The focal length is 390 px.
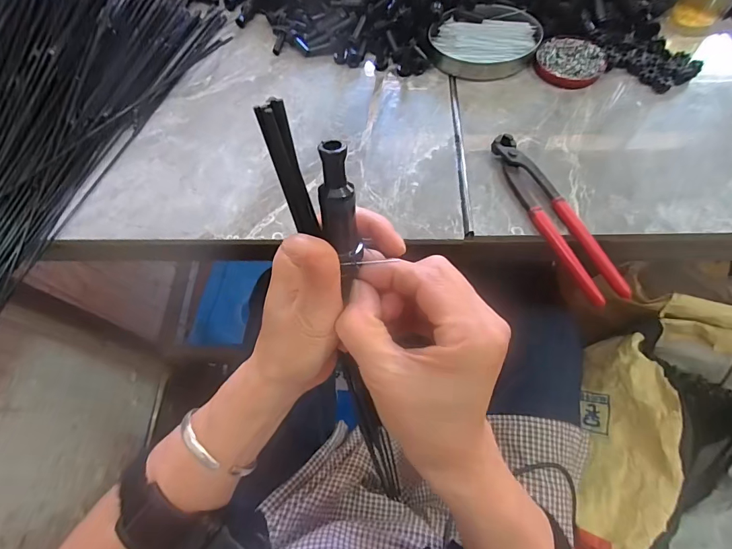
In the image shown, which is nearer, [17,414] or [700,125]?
[700,125]

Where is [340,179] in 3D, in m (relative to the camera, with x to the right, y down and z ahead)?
(-0.013, -0.046, 0.188)

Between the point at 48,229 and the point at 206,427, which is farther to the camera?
the point at 48,229

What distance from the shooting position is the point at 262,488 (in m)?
0.428

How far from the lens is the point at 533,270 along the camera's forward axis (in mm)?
461

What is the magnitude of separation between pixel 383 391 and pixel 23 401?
2.449 feet

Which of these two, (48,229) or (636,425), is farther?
(636,425)

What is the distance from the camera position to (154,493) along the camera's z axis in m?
0.242

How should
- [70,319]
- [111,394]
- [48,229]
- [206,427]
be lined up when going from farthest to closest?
1. [111,394]
2. [70,319]
3. [48,229]
4. [206,427]

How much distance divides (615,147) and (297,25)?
0.422 metres

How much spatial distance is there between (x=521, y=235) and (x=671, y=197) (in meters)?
0.158

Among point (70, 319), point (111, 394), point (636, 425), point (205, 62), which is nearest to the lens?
point (636, 425)

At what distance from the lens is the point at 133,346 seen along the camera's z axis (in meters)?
0.905

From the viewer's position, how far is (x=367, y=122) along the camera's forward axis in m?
0.461

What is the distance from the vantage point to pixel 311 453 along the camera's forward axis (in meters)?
0.477

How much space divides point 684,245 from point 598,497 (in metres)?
0.305

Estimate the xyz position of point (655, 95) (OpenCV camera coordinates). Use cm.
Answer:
(33.8, -20.9, 45.6)

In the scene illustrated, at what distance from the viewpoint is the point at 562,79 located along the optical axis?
0.467 m

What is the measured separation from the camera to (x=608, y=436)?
0.490 m

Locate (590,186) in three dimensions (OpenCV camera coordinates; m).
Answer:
(0.234, -0.092, 0.407)

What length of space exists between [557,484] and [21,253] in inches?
24.18

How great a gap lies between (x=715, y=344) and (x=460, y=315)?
51.8 centimetres

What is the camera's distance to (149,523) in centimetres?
24.0
